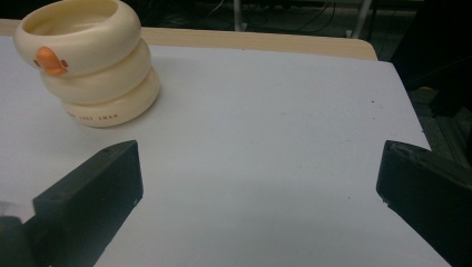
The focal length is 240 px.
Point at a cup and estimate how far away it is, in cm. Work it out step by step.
Pixel: (89, 61)
Edge pixels: (42, 79), (145, 43)
Span in pixels = √((145 − 42)² + (79 − 43)²) = 109 px
Actual span ≈ 9.4 cm
Depth = focal length × actual span / span in pixels = 240 × 9.4 / 109 = 20.7 cm
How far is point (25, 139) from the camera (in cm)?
25.0
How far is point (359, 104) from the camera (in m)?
0.27
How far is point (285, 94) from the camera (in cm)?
28.0
